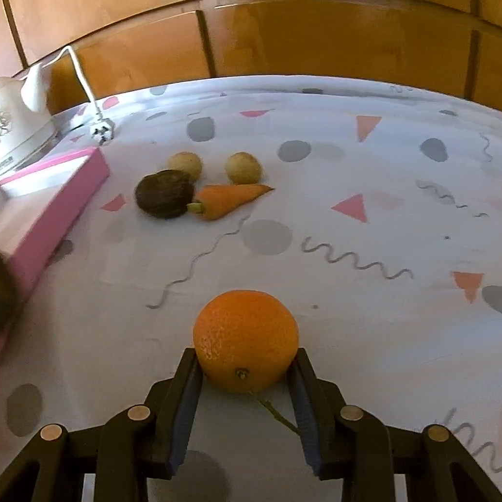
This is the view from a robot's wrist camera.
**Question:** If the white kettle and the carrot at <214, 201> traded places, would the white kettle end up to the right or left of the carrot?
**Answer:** right

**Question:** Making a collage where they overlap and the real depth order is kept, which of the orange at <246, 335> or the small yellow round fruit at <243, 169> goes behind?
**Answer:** the small yellow round fruit

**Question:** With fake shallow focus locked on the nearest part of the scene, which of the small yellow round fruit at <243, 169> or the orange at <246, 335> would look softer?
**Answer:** the small yellow round fruit

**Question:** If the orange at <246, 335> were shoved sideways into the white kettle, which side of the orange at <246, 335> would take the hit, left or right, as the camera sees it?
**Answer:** left

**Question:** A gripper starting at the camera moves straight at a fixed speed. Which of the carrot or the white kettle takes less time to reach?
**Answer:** the carrot

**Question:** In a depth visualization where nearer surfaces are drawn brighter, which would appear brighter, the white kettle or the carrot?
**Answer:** the carrot

